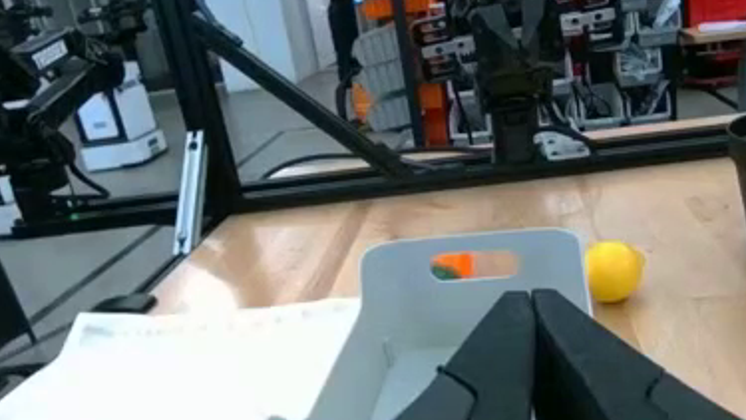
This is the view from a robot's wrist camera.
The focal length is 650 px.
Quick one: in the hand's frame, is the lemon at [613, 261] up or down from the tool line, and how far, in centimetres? 13.9 down
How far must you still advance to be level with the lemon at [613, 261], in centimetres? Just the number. 31.4
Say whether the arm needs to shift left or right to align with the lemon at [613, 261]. right
